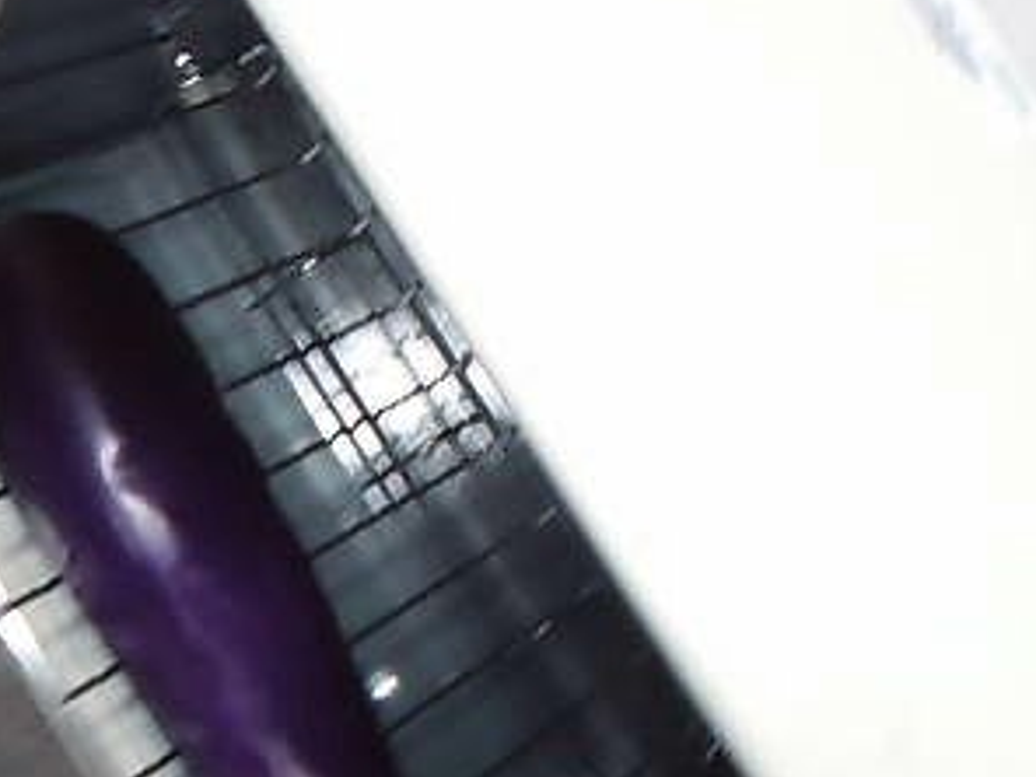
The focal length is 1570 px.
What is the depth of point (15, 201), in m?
0.437
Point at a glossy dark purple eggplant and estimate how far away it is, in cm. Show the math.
Location: (110, 428)
Opposite edges: (135, 671), (313, 575)
Span in pixels = sqrt((313 - 135)**2 + (671 - 575)**2) = 202 px
Actual span ~ 4.6 cm
Distance = focal length * actual span / span in pixels = 1570 * 4.6 / 202 = 35.8 cm
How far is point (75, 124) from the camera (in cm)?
43.1
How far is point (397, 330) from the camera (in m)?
0.495
